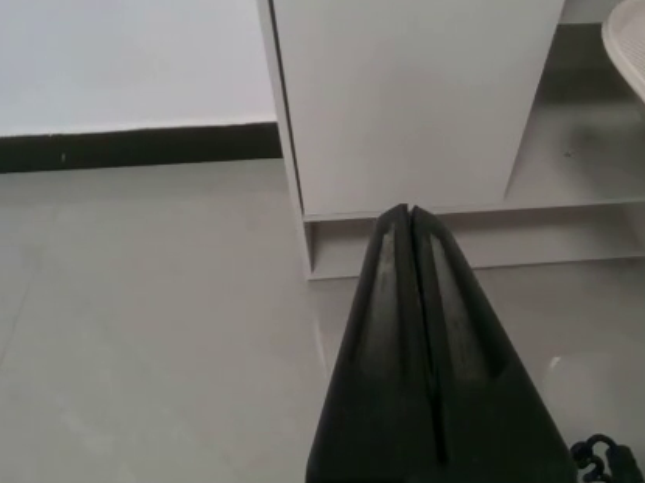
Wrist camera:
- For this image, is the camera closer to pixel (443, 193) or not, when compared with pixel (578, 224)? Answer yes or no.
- Yes.
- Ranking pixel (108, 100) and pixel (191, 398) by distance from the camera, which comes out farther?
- Pixel (108, 100).
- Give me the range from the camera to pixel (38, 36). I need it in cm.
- Approximately 67.7 centimetres.
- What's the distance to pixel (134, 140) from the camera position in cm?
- Approximately 78.8 centimetres.
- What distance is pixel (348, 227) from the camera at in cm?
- Approximately 70.4 centimetres.
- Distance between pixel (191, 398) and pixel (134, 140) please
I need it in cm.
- Approximately 39.8 centimetres.
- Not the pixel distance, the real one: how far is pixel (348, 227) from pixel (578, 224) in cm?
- Approximately 32.9 centimetres.
